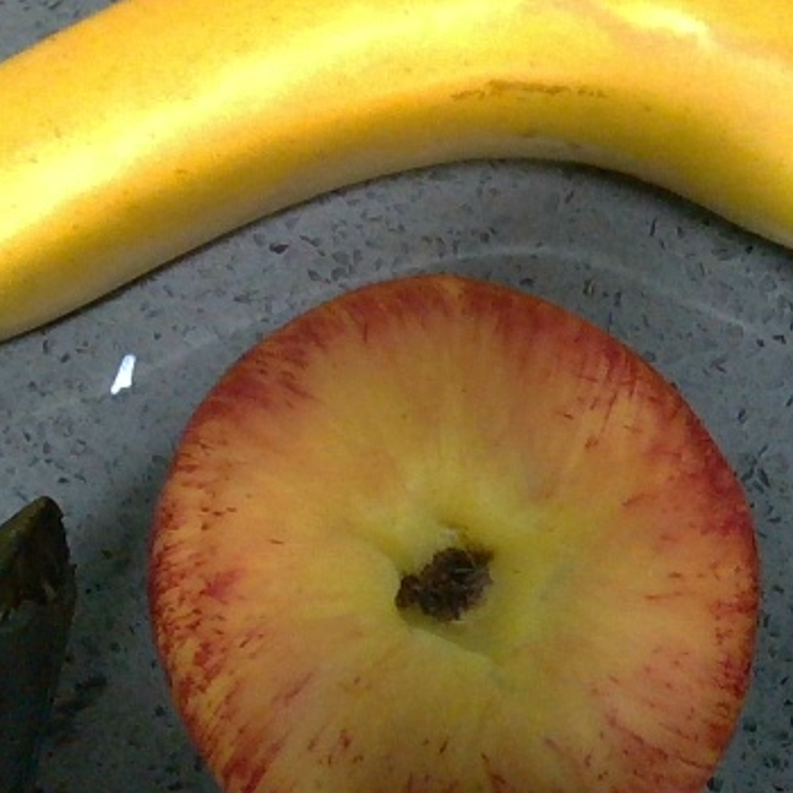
To tow the banana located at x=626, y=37 further from the centre of the photo, which side of it should the rope be tied to, right or left? Right.
If the arm must approach the apple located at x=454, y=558 from the side without crossing over the banana in the image, should it come from the right or left? Left.
